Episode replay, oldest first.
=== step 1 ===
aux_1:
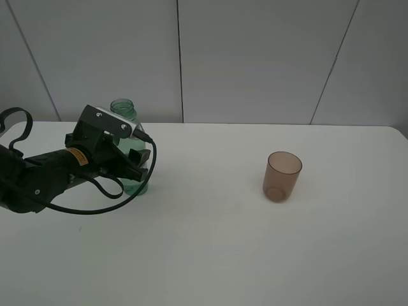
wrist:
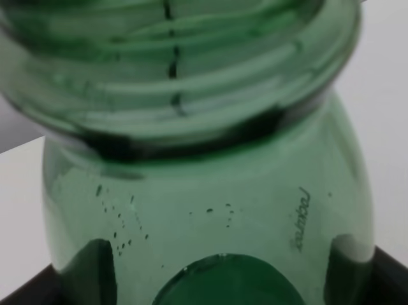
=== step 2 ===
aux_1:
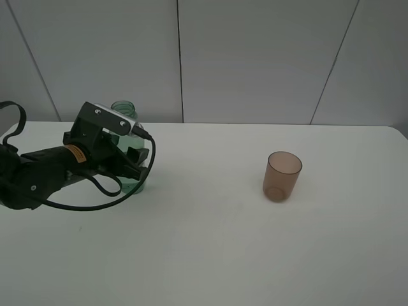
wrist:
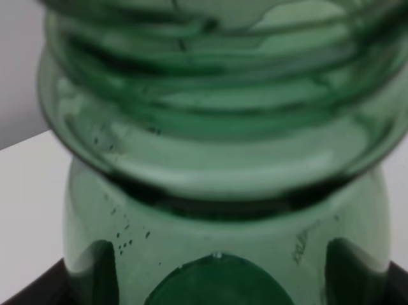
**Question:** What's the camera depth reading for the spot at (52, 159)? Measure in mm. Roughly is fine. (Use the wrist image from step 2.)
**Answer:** 308 mm

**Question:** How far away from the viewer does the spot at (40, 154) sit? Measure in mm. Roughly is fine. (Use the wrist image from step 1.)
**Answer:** 313 mm

